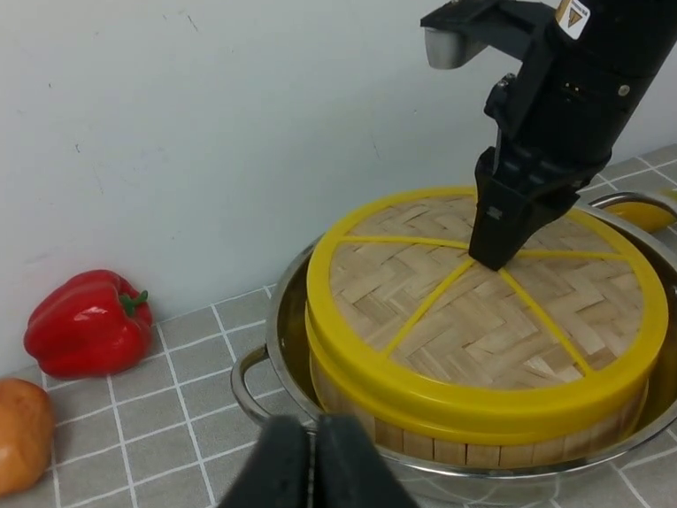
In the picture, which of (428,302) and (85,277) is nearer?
(428,302)

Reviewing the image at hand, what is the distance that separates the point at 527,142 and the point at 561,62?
4.5 cm

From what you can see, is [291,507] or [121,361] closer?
[291,507]

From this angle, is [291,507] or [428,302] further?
[428,302]

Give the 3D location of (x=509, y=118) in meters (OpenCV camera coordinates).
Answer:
(0.088, -0.070, 0.420)

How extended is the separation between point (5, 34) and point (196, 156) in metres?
0.153

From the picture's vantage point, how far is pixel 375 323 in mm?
469

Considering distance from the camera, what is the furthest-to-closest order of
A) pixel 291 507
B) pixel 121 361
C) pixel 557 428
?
pixel 121 361
pixel 557 428
pixel 291 507

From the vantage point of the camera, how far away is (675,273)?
1.764 feet

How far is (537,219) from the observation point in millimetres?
446

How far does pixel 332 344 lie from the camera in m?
0.457

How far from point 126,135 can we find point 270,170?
0.116 metres

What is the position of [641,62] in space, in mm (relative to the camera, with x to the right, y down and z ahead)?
(138, -88, 379)

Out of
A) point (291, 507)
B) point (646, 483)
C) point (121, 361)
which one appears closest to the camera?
point (291, 507)

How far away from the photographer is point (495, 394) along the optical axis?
43.0cm

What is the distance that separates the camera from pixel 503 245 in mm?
464

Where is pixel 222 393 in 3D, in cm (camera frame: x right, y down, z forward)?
(-8.3, 10.0, 56.7)

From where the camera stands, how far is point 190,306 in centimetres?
65.3

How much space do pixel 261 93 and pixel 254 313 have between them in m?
0.174

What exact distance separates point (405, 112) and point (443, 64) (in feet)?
0.669

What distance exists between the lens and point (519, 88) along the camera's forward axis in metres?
0.412

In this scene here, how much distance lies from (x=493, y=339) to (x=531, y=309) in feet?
0.111

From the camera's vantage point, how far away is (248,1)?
0.536m
